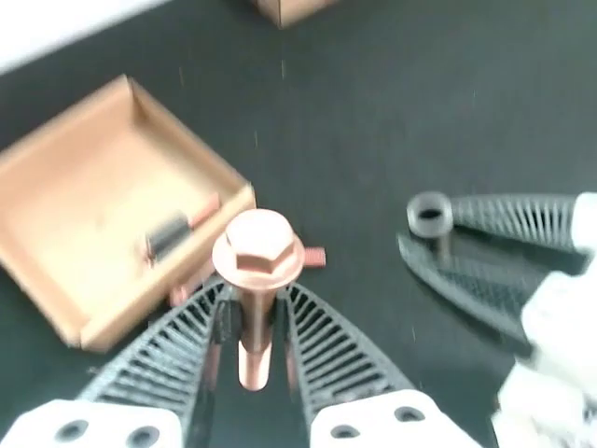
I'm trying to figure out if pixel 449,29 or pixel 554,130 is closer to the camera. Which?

pixel 554,130

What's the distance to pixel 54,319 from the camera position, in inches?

roughly 12.6 in

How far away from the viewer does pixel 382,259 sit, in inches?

roughly 14.2 in

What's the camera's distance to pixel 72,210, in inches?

roughly 16.5 in

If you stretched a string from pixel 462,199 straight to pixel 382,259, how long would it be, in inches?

roughly 3.8 in

